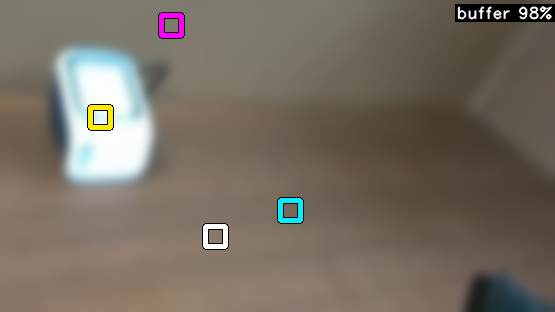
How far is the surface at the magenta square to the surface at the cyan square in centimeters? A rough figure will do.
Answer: The actual distance between the surface at the magenta square and the surface at the cyan square is close to 27 centimeters.
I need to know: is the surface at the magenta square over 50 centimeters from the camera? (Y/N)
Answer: Y.
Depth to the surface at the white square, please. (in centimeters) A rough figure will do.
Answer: The depth of the surface at the white square is 58 centimeters.
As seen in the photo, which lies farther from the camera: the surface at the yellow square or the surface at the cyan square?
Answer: Between the surface at the yellow square and the surface at the cyan square, the object deeper in the scene is the surface at the cyan square.
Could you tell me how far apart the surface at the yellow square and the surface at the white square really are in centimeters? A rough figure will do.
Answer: Going straight from the surface at the yellow square to the surface at the white square covers 17 centimeters.
